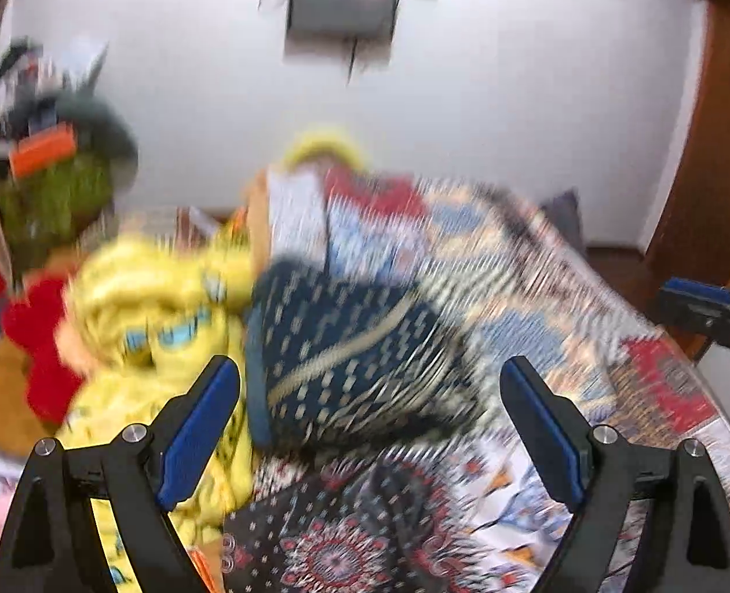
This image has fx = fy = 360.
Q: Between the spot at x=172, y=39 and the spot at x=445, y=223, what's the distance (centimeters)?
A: 127.5 cm
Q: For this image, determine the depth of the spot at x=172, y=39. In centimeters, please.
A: 96.4 cm
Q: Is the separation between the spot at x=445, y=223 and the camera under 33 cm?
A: no
